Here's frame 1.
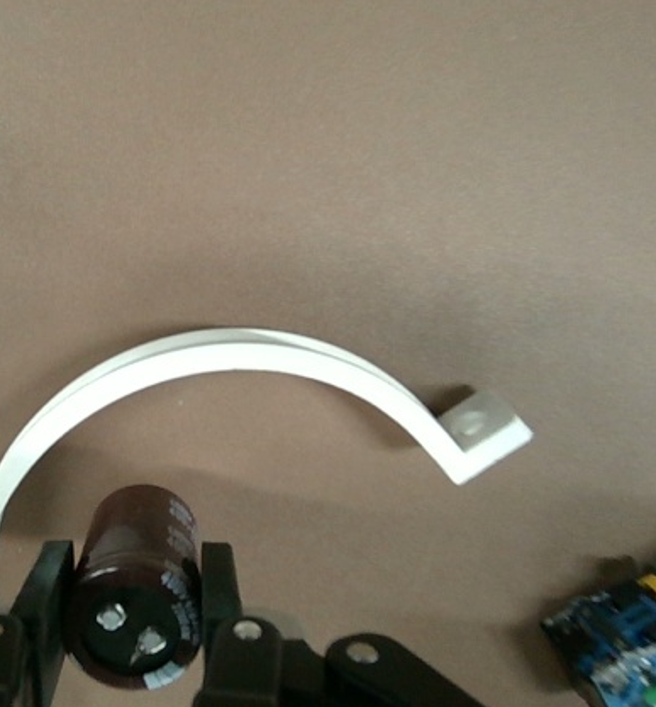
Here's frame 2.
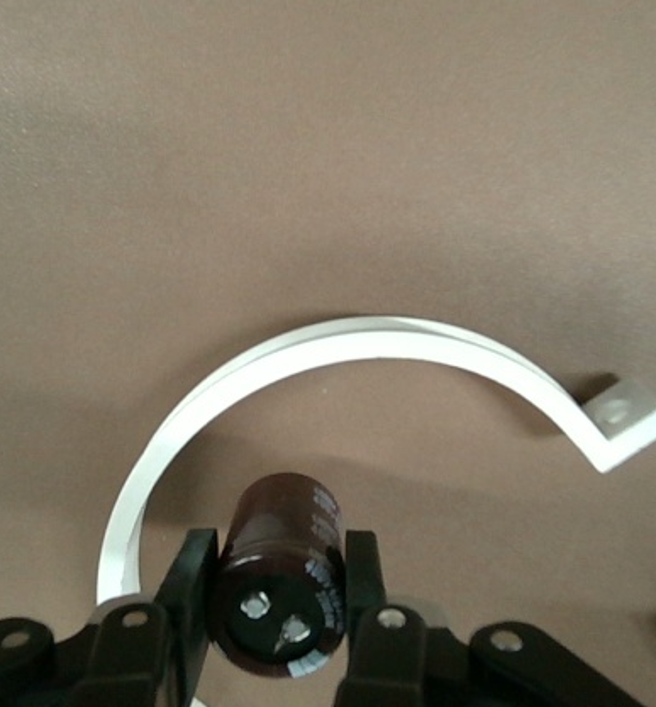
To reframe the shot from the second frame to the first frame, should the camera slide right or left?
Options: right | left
right
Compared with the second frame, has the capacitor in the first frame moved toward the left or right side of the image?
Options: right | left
left
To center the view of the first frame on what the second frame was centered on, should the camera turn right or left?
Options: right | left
left
